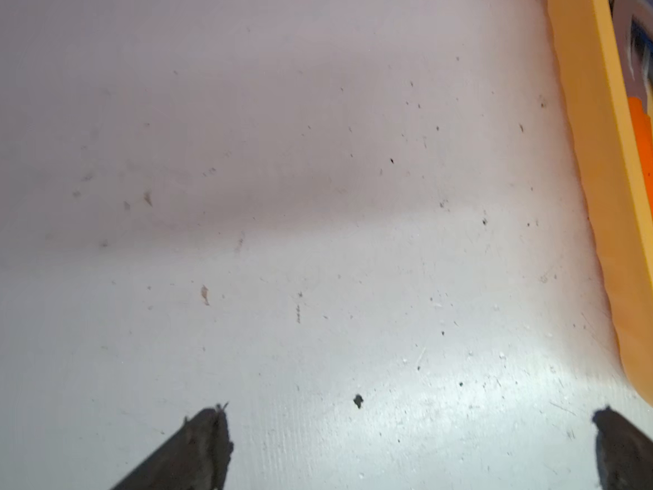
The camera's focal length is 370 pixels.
What is the distance between the camera and the spot at (122, 268)? About 0.250 m.
What's the range from the camera to the spot at (389, 186)? 0.236 m, roughly.
The spot at (122, 331) — depth? Somewhere near 0.251 m.
What depth would a depth sensor at the camera report for the spot at (22, 340)? Close to 0.254 m.
What's the depth of the spot at (442, 392) in this frame? Looks like 0.237 m.
